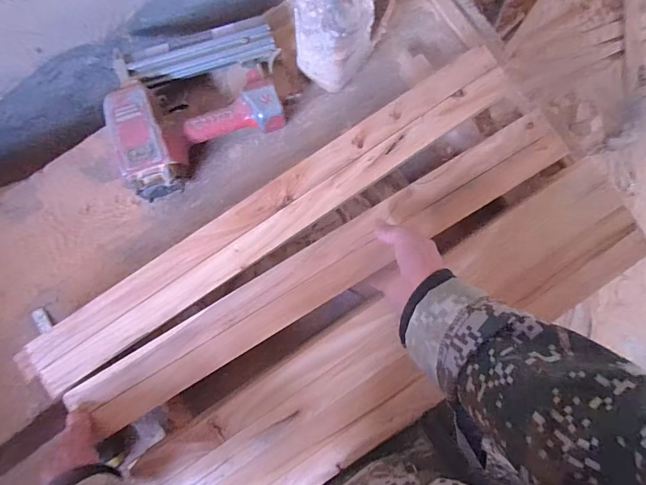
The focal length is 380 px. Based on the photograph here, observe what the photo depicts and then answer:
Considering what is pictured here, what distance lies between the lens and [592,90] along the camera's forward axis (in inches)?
53.61

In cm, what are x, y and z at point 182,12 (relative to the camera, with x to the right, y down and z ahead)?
(-23.6, -38.5, 63.2)

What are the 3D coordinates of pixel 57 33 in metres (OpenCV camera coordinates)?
(-0.389, -0.306, 0.546)

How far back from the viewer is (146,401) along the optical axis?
507mm

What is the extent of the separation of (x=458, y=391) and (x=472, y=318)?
0.068 meters

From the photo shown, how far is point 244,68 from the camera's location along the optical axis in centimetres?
60.9

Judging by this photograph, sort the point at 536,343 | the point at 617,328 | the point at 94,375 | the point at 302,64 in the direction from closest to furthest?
the point at 536,343 → the point at 94,375 → the point at 302,64 → the point at 617,328

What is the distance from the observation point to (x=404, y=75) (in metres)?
0.635

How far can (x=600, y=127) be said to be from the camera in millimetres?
1344

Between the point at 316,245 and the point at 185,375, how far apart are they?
9.96 inches

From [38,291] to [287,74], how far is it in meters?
0.530

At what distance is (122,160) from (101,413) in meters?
0.342

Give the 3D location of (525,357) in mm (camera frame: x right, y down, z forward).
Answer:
(160, 92, 307)

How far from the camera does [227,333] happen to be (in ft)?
1.679

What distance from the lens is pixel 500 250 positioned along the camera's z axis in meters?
0.538

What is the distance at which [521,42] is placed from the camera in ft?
4.446

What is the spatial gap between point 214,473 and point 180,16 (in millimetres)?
707

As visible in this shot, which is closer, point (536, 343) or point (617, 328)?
point (536, 343)

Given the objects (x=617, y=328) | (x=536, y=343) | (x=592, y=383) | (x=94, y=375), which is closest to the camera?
(x=592, y=383)

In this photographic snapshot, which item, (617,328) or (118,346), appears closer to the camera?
(118,346)

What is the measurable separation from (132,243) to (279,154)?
0.896ft

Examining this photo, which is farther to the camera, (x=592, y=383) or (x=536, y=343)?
(x=536, y=343)

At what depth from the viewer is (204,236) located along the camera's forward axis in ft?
1.684
